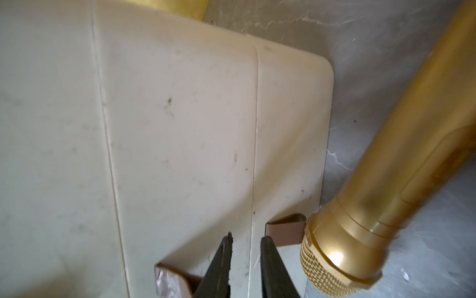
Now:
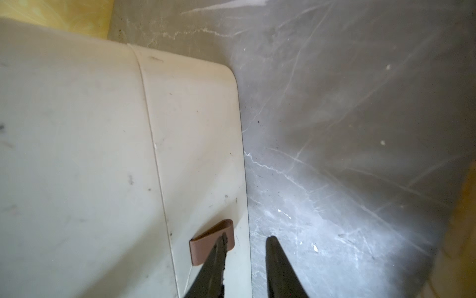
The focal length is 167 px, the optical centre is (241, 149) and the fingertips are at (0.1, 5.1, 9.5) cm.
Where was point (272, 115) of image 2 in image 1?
[376, 116]
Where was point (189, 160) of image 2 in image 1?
[277, 146]
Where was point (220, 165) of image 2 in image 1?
[302, 158]
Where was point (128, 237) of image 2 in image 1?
[225, 206]
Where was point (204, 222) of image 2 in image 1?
[280, 210]
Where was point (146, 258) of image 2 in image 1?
[234, 227]
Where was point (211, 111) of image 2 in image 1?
[305, 103]
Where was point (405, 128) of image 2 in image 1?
out of view
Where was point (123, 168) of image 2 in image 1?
[231, 146]
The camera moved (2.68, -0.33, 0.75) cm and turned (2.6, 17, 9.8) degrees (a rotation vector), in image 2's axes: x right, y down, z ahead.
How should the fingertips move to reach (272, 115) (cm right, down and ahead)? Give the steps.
Match in image 1: (376, 116)
Lens distortion: small
With the camera's turn undone = (376, 116) rotated by (-2.6, -17, -9.8) degrees = (302, 113)
Disparity in x = 302 - 272 = 30 px
Pixels from centre = 302 - 241 = 61 px
Depth = (focal length · move right - pixels from centre · move ahead) / disparity = (167 · 2.68 - 61 · 0.75) / 30 = (447.56 - 45.75) / 30 = 401.81 / 30 = 13.4 cm
Right of the camera ≈ 2.5 cm
Down from the camera ≈ -2.5 cm
Offset = (right, down, depth) - fingertips = (2.5, -2.5, 13.4) - (0.1, 5.1, 9.5) = (2.4, -7.6, 3.9) cm
Between the fingers? no
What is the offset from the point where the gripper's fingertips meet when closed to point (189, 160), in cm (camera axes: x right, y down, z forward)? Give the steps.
Match in image 1: (277, 146)
Lens distortion: small
With the camera's turn undone = (277, 146) rotated by (-2.6, -17, -9.8) degrees = (227, 152)
Disparity in x = 227 - 189 = 38 px
Pixels from centre = 227 - 241 = -14 px
Depth = (focal length · move right - pixels from centre · move ahead) / disparity = (167 · 2.68 - (-14) · 0.75) / 38 = (447.56 - (-10.5)) / 38 = 458.06 / 38 = 12.1 cm
Right of the camera = (x - centre x) · depth / focal length = (189 - 241) · 12.1 / 167 = -3.8 cm
Down from the camera = (y - centre y) · depth / focal length = (160 - 149) · 12.1 / 167 = 0.8 cm
Offset = (right, down, depth) - fingertips = (-3.8, 0.8, 12.1) - (0.1, 5.1, 9.5) = (-3.9, -4.3, 2.6) cm
Between the fingers? no
